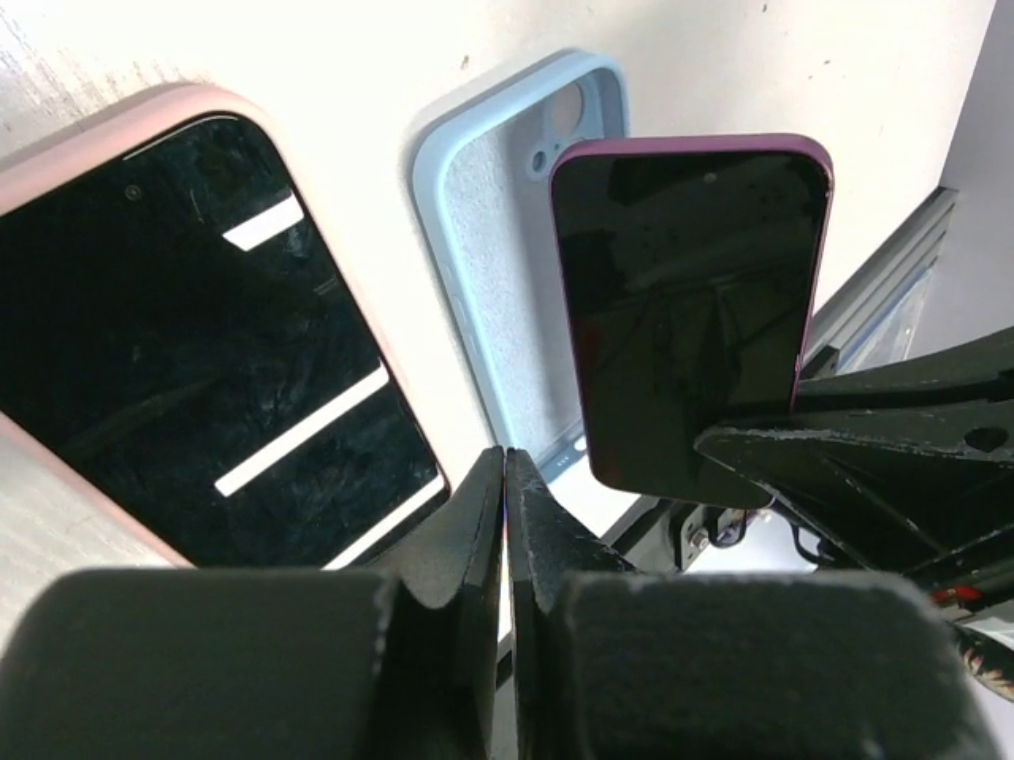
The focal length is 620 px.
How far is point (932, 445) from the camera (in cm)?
17.2
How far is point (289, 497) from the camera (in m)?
0.168
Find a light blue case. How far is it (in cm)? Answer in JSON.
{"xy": [484, 162], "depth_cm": 17.3}
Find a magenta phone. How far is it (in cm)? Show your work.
Pixel: (691, 236)
Opposite edges: (569, 321), (807, 321)
Size in pixels = 807 - 569 = 238 px
True size ≈ 6.7 cm
Distance from the camera = focal length · true size / size in pixels = 620 · 6.7 / 238 = 17.5 cm
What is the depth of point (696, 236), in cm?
16.3
